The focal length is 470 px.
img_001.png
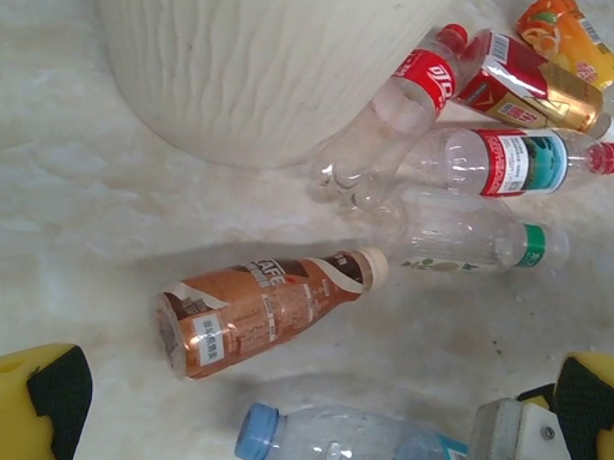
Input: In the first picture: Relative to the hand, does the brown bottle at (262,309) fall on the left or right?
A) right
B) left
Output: B
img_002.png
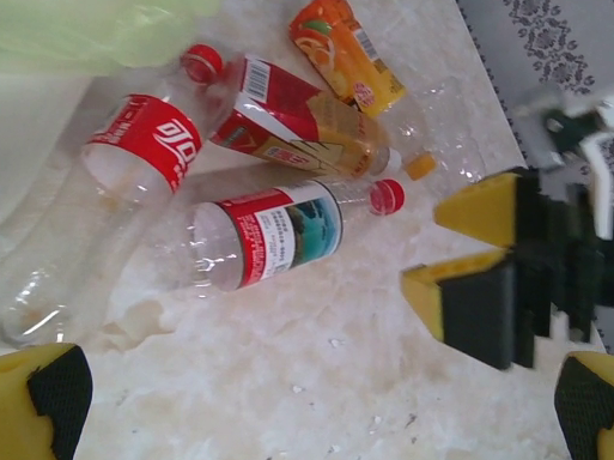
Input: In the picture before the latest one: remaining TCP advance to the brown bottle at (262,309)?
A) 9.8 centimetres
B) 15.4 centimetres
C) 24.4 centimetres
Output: B
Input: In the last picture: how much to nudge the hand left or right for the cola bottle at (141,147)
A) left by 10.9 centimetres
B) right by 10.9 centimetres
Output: A
